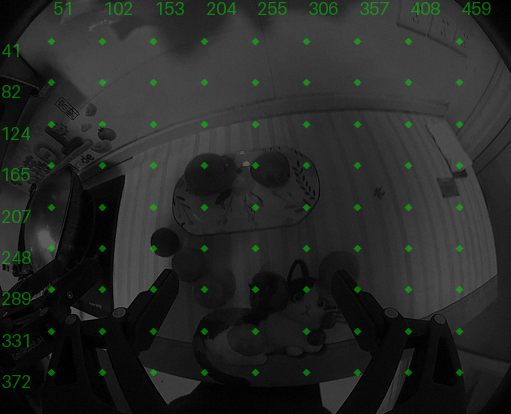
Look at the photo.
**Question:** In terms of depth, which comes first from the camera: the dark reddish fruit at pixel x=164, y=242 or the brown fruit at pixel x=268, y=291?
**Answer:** The brown fruit.

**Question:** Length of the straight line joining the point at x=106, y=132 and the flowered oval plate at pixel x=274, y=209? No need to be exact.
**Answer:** 19 inches.

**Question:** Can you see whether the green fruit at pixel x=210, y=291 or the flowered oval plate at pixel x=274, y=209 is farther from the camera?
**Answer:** The flowered oval plate.

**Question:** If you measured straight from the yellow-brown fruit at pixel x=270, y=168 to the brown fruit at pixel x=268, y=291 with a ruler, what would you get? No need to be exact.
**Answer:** 7 inches.

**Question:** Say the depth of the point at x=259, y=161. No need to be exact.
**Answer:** 12 inches.

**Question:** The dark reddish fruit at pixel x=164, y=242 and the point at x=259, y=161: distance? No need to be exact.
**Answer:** 9 inches.

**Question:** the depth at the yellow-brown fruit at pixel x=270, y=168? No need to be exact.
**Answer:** 12 inches.

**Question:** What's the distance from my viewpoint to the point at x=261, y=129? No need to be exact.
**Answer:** 16 inches.

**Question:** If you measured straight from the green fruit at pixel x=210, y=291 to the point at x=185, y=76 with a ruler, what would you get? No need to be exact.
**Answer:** 16 inches.

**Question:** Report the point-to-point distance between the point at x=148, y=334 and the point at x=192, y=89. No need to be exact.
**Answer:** 17 inches.

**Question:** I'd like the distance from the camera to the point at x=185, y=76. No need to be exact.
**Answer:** 12 inches.

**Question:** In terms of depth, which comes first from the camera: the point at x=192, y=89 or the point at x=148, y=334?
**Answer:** The point at x=148, y=334.

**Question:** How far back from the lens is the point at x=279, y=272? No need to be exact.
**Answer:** 12 inches.

